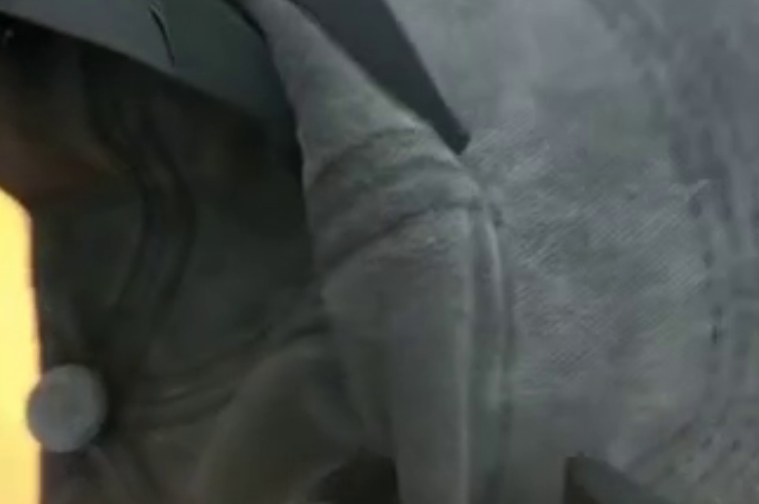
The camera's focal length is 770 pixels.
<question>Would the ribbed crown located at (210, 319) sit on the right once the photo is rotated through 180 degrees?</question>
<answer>yes</answer>
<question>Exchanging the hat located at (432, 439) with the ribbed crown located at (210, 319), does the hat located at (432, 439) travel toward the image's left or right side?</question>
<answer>left</answer>
